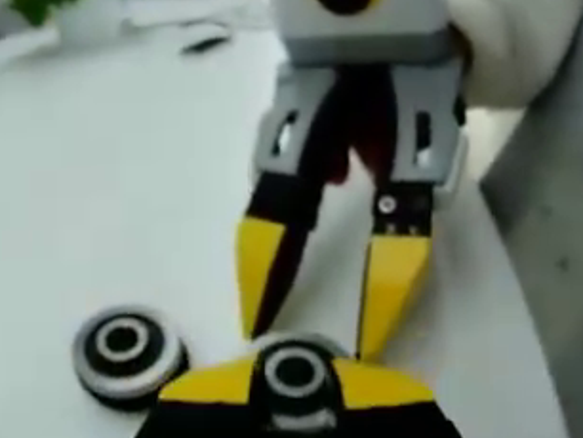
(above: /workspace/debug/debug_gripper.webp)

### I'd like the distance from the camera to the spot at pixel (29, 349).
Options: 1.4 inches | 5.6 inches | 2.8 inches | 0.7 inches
5.6 inches

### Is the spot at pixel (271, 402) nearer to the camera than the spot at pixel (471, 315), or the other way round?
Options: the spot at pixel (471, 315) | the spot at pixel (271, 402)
the spot at pixel (271, 402)

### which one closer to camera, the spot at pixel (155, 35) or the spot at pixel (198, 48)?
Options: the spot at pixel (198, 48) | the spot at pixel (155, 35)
the spot at pixel (198, 48)

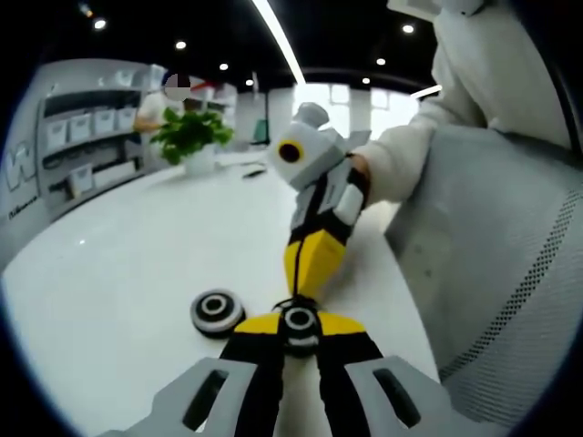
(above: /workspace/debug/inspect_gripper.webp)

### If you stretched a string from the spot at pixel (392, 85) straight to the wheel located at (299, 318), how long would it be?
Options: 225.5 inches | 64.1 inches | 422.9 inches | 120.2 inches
225.5 inches

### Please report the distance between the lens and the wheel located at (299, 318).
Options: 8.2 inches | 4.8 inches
4.8 inches

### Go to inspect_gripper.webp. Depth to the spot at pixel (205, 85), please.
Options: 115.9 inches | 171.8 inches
115.9 inches

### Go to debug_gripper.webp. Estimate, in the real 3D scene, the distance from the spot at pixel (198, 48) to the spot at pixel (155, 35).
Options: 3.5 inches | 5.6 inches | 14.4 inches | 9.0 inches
9.0 inches

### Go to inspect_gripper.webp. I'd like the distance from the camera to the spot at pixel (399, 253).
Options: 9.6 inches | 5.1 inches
9.6 inches

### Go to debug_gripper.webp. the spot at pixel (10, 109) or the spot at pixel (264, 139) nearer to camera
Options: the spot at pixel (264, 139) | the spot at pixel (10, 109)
the spot at pixel (264, 139)

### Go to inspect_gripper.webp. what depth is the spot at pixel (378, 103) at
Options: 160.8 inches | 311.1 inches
160.8 inches

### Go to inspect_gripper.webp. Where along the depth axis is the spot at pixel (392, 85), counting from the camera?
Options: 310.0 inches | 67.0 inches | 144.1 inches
144.1 inches

